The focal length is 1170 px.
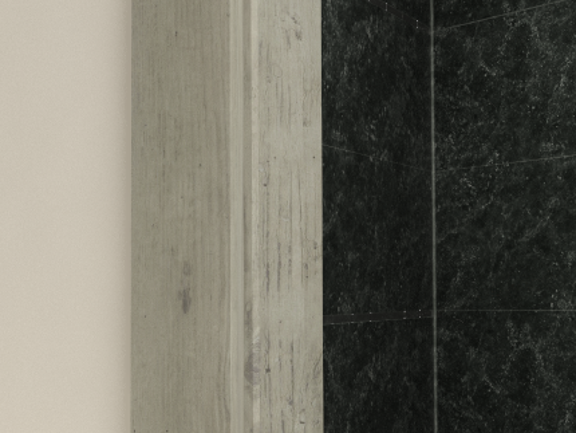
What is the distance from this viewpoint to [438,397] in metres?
4.58

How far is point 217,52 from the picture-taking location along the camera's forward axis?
1327mm

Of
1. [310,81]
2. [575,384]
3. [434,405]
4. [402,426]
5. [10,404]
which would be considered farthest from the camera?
[434,405]

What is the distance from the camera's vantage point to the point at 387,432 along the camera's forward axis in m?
4.19

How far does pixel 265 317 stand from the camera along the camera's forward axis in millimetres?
1300

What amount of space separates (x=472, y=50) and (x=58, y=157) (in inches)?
126

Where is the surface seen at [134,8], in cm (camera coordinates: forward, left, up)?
(141, 17, 24)

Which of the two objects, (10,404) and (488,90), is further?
(488,90)

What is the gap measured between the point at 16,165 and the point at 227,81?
36 cm

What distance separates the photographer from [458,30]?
15.0ft

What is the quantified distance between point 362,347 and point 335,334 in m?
0.21

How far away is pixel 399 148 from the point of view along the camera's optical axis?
4.37 meters

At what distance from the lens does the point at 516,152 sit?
168 inches

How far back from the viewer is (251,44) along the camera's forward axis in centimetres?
131

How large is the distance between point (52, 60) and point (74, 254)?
0.24 meters

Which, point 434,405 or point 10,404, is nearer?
point 10,404

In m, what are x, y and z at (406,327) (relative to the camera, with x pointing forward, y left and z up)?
(4.37, -0.44, -0.42)

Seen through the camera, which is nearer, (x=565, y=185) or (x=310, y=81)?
(x=310, y=81)

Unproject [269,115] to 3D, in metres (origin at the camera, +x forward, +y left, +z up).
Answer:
(1.32, 0.02, 0.11)

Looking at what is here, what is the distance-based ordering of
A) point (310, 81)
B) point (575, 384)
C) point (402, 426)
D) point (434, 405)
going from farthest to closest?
point (434, 405) > point (402, 426) > point (575, 384) > point (310, 81)

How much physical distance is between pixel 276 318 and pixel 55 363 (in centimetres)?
32

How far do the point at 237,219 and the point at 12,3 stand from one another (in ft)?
1.52

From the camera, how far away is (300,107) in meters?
1.36
